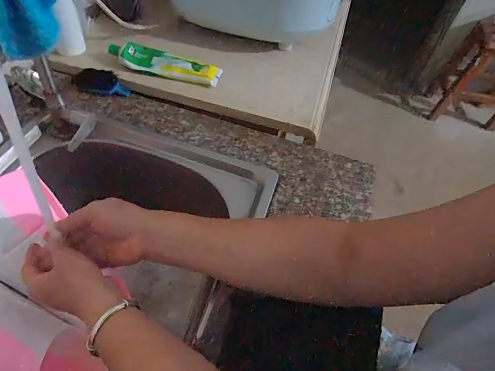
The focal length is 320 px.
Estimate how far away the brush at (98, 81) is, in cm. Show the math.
Opposite edges: (72, 82), (130, 90)
Real span across the view ≈ 9.9 cm
Apparent span = √((130 - 72)² + (90 - 82)²) = 59 px
Distance from the camera = focal length × real span / apparent span = 320 × 9.9 / 59 = 53.7 cm
